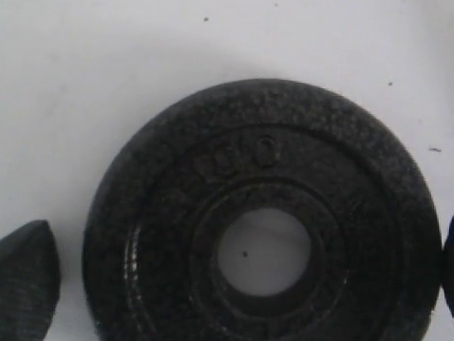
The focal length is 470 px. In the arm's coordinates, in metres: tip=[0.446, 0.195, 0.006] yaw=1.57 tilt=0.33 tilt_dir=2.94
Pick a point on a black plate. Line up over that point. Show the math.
Black plate: pixel (258, 150)
Going straight down, the gripper lands at: (251, 249)
Error right in the picture ≈ 0.000 m
Error up in the picture ≈ 0.027 m
Picture right, in the arm's axes = (cos(yaw), sin(yaw)) = (cos(1.57), sin(1.57)) = (0.001, 1.000)
Picture up, in the arm's axes = (-sin(yaw), cos(yaw)) = (-1.000, 0.001)
Move = error right × picture right + error up × picture up = 0.000 × (0.001, 1.000) + 0.027 × (-1.000, 0.001) = (-0.027, 0.000) m
New position = tip + move = (0.446, 0.195) + (-0.027, 0.000) = (0.419, 0.195) m
Length of the move = √((-0.027)² + 0.000²) = 0.027 m
Already lined up (within 0.02 m)? 0.027 ≥ 0.02, so no
